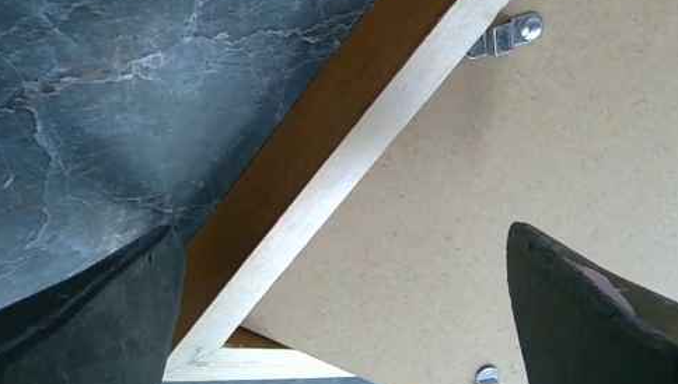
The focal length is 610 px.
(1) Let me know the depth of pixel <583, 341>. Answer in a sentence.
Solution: I'd say 3.9 inches.
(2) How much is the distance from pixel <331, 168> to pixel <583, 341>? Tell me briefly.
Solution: Close to 2.7 inches.
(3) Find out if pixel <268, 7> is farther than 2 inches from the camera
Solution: Yes.
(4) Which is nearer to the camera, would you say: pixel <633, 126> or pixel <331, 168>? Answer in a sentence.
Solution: Pixel <331, 168> is in front.
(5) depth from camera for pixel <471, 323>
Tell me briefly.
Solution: Approximately 8.2 inches.
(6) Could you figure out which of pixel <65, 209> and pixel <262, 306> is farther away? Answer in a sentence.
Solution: The more distant is pixel <262, 306>.
